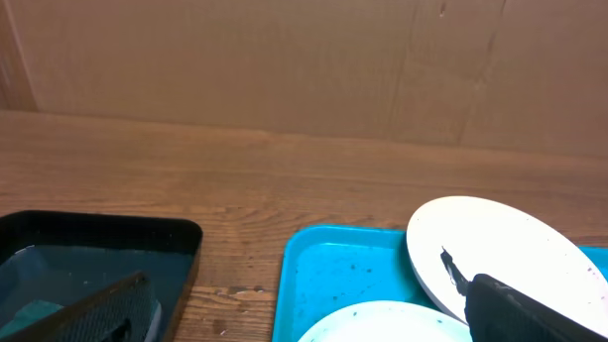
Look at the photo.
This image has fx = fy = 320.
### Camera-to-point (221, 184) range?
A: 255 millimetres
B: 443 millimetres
B

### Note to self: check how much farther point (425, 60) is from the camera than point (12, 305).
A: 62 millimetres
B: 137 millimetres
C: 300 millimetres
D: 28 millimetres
C

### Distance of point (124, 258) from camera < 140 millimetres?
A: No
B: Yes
A

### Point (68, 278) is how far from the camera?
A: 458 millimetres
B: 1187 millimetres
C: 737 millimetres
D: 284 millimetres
D

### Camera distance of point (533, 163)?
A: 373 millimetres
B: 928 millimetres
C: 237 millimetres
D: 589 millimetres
D

